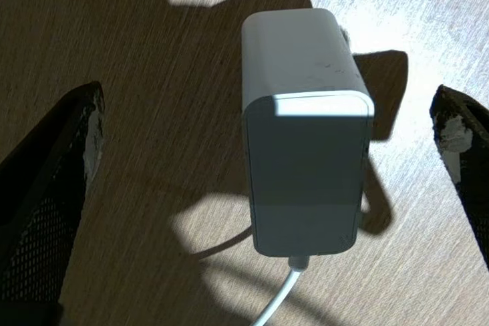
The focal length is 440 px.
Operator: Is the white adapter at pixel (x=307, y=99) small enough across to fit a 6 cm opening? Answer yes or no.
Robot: Yes
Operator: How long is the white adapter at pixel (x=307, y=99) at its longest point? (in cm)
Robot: ~6.5 cm
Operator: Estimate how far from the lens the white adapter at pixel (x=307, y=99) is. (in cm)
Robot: ~8.8 cm
